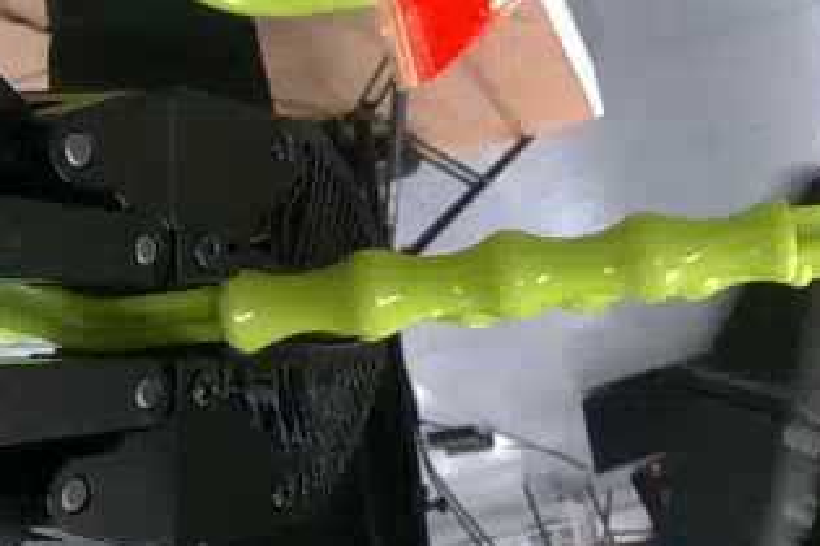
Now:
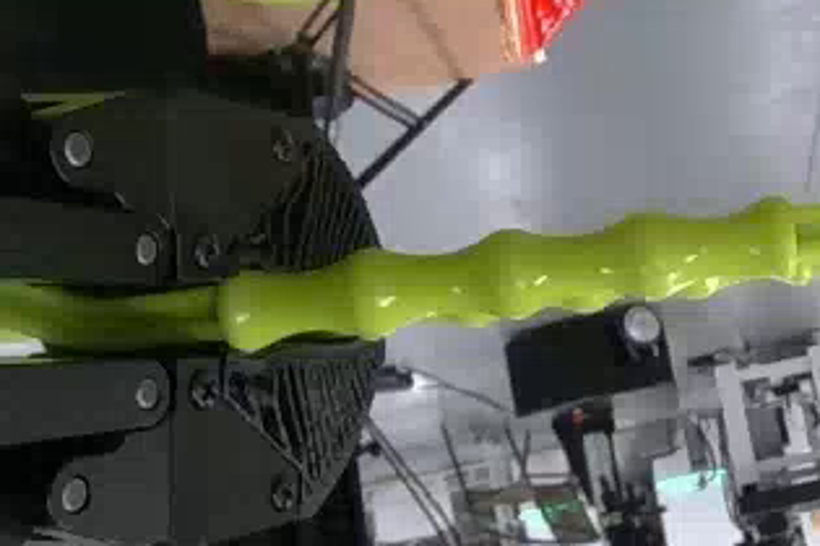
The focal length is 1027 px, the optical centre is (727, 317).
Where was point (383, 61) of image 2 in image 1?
[447, 125]
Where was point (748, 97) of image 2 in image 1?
[811, 142]
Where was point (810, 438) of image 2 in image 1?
out of view
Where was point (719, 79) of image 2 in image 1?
[781, 125]
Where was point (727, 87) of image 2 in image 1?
[789, 132]
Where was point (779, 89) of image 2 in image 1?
out of view
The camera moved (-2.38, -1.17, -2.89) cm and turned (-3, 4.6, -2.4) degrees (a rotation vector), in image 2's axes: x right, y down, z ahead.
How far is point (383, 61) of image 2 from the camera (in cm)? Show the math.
Same point in image 1: (447, 125)
Lens distortion: small
Without the rotation = (447, 125) rotated by (3, -4.6, 2.4) degrees = (362, 49)
Parallax in x = 362 - 383 = -21 px
Pixels from centre = 362 - 727 = -365 px
Depth = (focal length × move right - pixels from centre × move ahead) / parallax = (1027 × (-2.38) - (-365) × (-2.89)) / (-21) = (-2444.26 - 1054.85) / (-21) = -3499.11 / (-21) = 166.6 cm
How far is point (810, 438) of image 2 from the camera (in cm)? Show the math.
Same point in image 1: out of view, so can't triangulate
Estimated depth ≈ 509.2 cm
